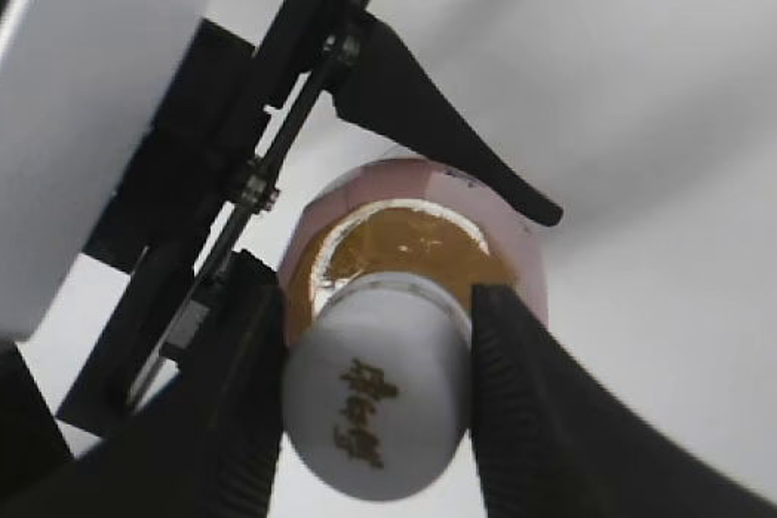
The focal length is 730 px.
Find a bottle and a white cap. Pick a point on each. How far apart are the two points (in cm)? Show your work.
Bottle: pixel (389, 251), depth ≈ 14.1 cm
White cap: pixel (375, 385), depth ≈ 10.3 cm
Difference across the image ≈ 1.6 cm
Depth difference = 14.1 - 10.3 = 3.8 cm
Distance = sqrt(difference across the image^2 + depth difference^2) = sqrt(1.6^2 + 3.8^2) = 4.1 cm
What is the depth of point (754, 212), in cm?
30.6
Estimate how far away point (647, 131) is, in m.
0.315
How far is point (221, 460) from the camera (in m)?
0.080
